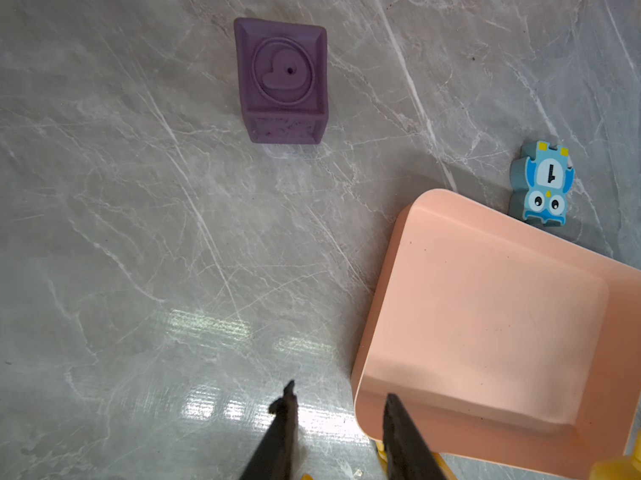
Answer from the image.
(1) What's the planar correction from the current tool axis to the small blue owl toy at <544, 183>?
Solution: right by 18.4 cm, up by 2.0 cm
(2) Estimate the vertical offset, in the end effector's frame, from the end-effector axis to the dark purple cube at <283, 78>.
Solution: up by 9.7 cm
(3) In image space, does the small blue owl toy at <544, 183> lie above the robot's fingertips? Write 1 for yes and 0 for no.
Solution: 1
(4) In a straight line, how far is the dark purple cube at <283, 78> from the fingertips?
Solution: 17.7 cm
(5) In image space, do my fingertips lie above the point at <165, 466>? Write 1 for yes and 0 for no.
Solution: 1
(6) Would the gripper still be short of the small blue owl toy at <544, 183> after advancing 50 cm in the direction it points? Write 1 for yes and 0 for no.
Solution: 0
